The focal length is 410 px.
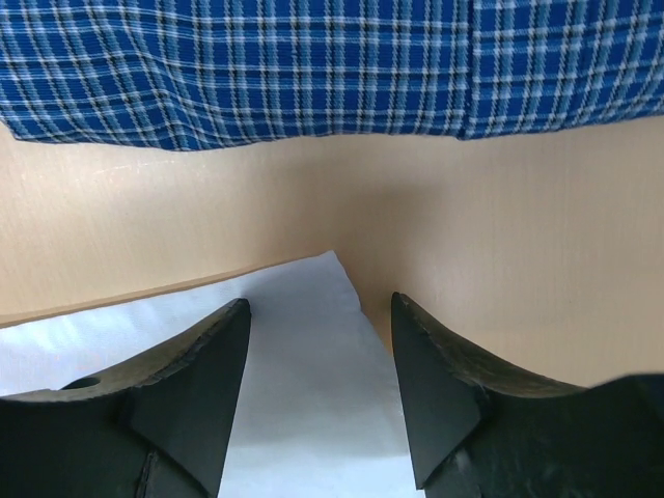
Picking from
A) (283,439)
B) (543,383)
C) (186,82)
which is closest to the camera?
(543,383)

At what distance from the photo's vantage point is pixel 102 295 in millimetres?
148

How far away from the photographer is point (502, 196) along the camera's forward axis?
140mm

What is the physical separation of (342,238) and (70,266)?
97 millimetres

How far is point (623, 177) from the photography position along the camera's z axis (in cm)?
13.9

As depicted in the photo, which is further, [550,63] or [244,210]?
[244,210]

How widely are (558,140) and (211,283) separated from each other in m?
0.129

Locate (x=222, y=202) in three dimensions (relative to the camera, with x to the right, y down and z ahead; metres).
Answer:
(-0.038, -0.017, 0.139)

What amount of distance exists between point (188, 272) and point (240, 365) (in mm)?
39

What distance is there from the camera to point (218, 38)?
8.7 centimetres

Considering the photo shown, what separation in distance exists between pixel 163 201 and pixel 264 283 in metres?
0.044

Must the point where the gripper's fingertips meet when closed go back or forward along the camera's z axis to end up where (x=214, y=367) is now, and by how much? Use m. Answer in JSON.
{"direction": "back", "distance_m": 0.045}

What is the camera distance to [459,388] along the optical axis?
0.069 metres

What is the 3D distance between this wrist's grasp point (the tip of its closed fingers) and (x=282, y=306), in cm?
1.4

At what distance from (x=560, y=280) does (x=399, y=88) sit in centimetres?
10.2

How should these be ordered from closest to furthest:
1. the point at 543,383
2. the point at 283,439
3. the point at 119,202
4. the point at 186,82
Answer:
the point at 543,383, the point at 186,82, the point at 119,202, the point at 283,439

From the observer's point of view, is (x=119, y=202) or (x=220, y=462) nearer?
(x=220, y=462)

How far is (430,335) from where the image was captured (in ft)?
0.331

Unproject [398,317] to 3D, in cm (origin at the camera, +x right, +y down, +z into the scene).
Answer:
(2.1, 2.1, 13.2)

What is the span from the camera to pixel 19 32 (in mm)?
86

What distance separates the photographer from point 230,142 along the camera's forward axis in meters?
0.106

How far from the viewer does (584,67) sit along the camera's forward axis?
0.294 ft

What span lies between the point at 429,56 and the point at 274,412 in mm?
138

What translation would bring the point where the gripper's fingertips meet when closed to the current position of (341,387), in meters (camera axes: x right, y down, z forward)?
(0.008, 0.034, 0.012)

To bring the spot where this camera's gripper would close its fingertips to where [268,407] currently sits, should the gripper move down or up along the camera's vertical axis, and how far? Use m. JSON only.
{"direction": "down", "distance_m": 0.043}

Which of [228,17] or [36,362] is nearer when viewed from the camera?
[228,17]

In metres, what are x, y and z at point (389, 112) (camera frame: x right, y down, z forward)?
(0.013, -0.032, 0.095)
